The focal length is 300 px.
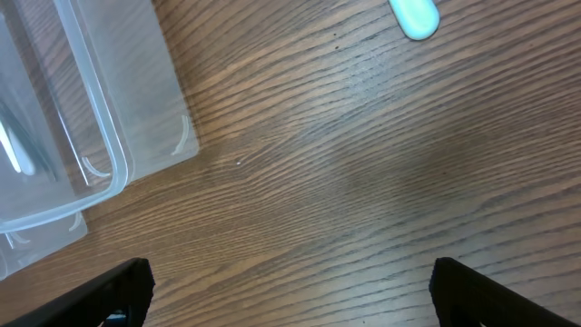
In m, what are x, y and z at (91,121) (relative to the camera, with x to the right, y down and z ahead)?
(-0.208, -0.044, 0.309)

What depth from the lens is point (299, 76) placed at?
0.747ft

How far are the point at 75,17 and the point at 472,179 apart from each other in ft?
0.895

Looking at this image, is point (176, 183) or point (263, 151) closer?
point (263, 151)

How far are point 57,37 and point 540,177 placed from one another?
0.441 metres

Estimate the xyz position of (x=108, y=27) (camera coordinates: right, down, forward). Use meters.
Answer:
(-0.172, -0.129, 0.279)

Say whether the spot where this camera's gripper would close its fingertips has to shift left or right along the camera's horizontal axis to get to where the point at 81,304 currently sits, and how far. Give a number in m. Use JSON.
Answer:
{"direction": "left", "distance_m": 0.046}

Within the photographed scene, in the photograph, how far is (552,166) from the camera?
0.184 metres

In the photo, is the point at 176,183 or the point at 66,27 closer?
the point at 66,27

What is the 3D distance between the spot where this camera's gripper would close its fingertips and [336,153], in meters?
0.145

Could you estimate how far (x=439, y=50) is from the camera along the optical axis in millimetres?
193

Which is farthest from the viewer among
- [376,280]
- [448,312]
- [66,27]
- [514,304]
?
[376,280]

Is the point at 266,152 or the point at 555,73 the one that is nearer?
the point at 555,73

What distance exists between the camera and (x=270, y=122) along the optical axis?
0.794ft

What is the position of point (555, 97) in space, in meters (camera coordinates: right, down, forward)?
(0.163, -0.039, 0.177)

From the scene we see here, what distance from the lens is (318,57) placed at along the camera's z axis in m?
0.220

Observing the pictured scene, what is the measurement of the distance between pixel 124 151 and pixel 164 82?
0.110 m

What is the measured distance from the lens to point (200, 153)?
0.271 m

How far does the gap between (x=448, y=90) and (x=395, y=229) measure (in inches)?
4.18

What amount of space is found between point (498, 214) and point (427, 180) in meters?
0.051

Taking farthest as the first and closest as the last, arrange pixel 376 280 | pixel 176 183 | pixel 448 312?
pixel 176 183 → pixel 376 280 → pixel 448 312

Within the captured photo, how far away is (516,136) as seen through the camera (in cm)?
18.8

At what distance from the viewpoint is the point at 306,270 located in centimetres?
25.6

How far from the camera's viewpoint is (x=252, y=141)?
0.823 feet

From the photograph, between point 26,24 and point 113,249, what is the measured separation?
26.1cm

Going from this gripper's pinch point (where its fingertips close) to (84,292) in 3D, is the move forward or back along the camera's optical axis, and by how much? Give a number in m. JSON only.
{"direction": "back", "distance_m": 0.027}

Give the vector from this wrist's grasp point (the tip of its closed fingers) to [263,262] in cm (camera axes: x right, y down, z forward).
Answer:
(-2.2, 5.7, 17.4)
